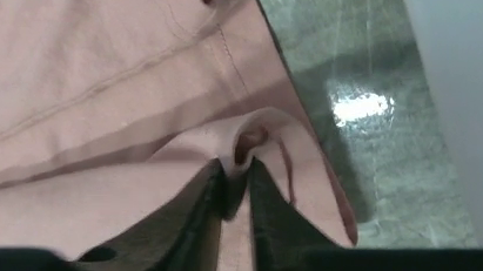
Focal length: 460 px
Query: To get my fingers lined up with the pink cloth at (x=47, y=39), which way and how far do I move sideways?
Result: 9.2 centimetres to the left
Query: How much approach distance remains between the fingertips and the pink cloth?
Result: about 8.5 centimetres
